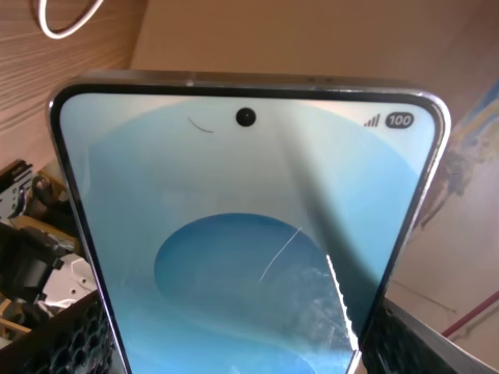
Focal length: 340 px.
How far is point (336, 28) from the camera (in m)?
0.737
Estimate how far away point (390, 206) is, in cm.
7.2
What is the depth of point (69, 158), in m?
0.068
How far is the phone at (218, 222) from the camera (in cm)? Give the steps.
Actual size ~ 7.4 cm
Edge pixels: (77, 222), (412, 222)
Size in pixels = 412 - 77 = 335 px
Distance = focal length * actual size / size in pixels = 340 * 7.4 / 335 = 7.5 cm
